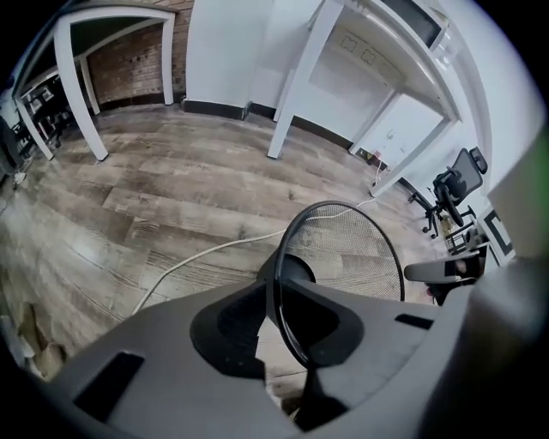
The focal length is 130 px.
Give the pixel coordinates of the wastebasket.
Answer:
[360, 249]

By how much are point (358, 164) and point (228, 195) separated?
3.708 feet

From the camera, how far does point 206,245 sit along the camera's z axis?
34.8 centimetres

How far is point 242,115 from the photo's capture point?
2.331ft

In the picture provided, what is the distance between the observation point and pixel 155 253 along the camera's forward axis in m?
0.288

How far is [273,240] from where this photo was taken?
0.419m

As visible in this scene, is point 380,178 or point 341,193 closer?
point 341,193

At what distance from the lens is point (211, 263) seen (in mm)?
329

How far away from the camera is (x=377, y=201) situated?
0.784m

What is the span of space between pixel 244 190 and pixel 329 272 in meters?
0.431

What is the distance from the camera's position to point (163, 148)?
1.515 ft

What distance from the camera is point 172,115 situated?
23.98 inches

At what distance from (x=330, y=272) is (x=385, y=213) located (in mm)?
716

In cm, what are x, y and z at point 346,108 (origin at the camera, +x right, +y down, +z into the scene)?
(57.1, -85.5, 73.8)

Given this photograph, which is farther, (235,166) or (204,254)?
(235,166)

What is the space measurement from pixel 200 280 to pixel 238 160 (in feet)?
1.638

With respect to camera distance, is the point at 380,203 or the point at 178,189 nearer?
the point at 178,189

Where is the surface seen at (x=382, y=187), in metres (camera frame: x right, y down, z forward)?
(0.715, -0.207, 0.690)
